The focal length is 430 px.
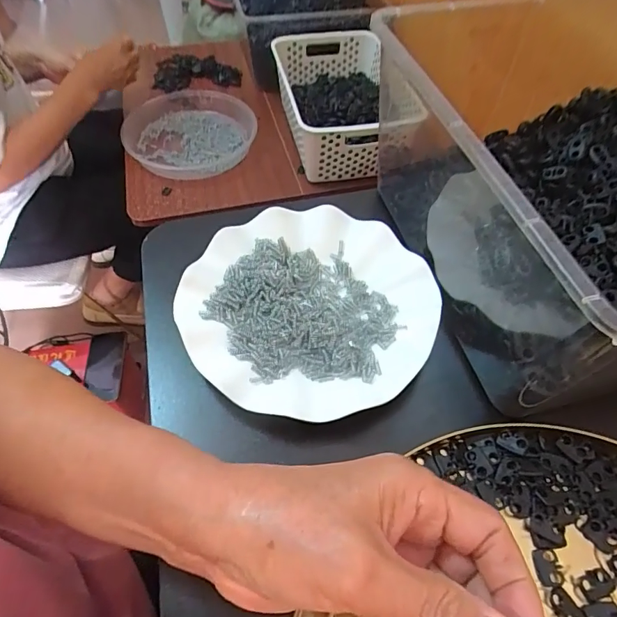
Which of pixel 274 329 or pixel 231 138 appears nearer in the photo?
pixel 274 329

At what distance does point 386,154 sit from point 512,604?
1.154 ft

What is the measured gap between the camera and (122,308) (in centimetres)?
109.2

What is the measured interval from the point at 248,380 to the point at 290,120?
71.7cm

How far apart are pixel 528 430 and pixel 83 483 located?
0.26 meters

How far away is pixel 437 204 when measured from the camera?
1.218 feet

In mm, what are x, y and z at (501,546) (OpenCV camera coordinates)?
(75, 93, 168)

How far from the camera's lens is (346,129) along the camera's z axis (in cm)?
66.0

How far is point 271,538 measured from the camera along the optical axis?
0.16 metres

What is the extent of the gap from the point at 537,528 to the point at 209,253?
0.29 m

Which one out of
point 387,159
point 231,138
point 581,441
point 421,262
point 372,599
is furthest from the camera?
point 231,138

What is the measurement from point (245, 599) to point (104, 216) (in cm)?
84.7

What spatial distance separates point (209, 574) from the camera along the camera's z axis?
179 millimetres

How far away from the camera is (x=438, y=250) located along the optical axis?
347mm

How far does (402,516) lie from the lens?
0.17 metres

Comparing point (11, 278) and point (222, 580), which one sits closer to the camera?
point (222, 580)

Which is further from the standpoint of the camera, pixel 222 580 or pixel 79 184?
pixel 79 184

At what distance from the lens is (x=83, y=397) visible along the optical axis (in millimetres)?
252

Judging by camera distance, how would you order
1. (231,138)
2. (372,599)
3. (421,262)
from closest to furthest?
(372,599), (421,262), (231,138)

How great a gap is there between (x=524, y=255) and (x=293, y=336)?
0.562 feet

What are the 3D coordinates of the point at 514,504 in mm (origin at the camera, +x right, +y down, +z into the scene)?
(121, 115, 254)

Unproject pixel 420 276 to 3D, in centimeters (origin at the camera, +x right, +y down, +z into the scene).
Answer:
(8.7, -2.4, 33.3)

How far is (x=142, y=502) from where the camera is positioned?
0.19 meters
